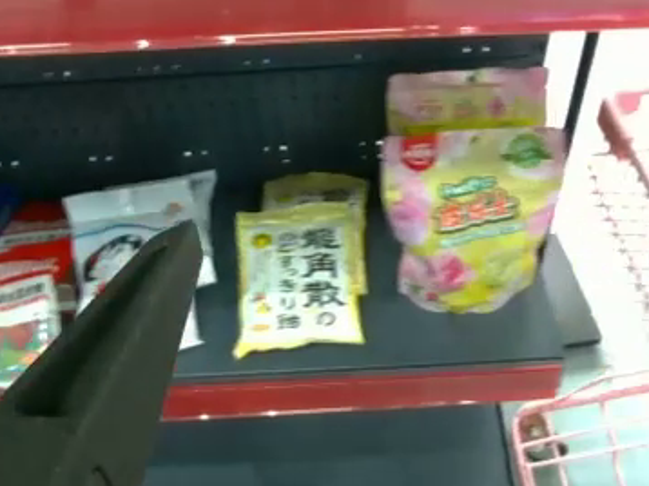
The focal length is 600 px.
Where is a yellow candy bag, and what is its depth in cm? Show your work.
Position in the image: (294, 242)
Endpoints: (242, 283), (351, 276)
Span in pixels = sqrt((351 - 242)^2 + (283 - 276)^2) = 109 px
Physical span ≈ 11.9 cm
Depth = focal length * physical span / span in pixels = 600 * 11.9 / 109 = 65.5 cm
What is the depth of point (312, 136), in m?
0.74
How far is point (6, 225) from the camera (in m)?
0.75
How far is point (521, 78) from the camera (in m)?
0.62
